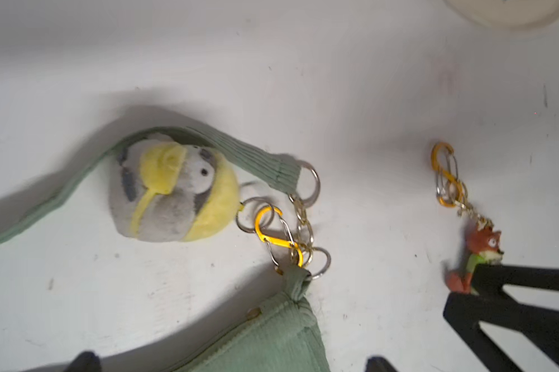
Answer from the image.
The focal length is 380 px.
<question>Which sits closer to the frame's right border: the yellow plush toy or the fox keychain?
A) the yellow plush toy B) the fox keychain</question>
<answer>B</answer>
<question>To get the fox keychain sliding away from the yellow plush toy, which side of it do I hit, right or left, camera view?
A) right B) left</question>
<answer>B</answer>
